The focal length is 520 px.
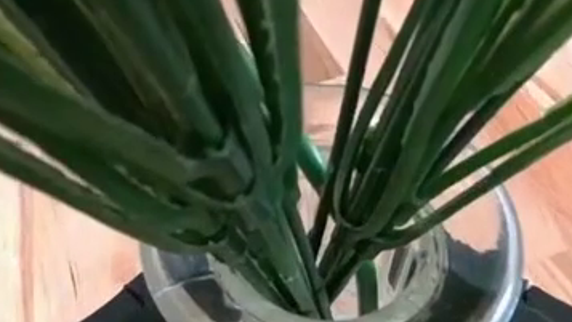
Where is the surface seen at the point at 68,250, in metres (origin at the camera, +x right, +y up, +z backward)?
(-0.098, -0.040, -0.230)

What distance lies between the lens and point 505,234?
0.08 metres

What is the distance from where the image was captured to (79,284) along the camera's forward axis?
0.22 m

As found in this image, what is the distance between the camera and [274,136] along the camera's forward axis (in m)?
0.07

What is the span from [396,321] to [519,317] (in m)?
0.02

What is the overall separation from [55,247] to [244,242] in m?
0.19

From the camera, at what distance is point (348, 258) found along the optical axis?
8.4 centimetres

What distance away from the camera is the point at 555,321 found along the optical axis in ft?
0.21

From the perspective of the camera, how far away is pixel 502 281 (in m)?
0.07

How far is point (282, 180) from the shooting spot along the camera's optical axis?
0.07 metres

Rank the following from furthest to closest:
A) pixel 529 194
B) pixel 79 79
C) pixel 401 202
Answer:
pixel 529 194 > pixel 401 202 > pixel 79 79

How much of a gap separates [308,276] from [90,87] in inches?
1.82

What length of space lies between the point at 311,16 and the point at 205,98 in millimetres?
294

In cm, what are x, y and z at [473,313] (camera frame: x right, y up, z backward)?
(2.6, -2.1, -7.2)

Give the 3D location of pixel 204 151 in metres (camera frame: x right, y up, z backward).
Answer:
(-0.010, 0.001, -0.061)

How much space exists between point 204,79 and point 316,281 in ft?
0.14

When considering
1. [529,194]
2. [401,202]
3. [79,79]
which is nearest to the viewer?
[79,79]

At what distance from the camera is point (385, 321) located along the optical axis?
0.08 meters

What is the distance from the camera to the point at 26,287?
8.64 inches

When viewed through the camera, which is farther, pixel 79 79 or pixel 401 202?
pixel 401 202

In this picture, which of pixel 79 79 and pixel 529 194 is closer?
pixel 79 79

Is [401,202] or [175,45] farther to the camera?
[401,202]
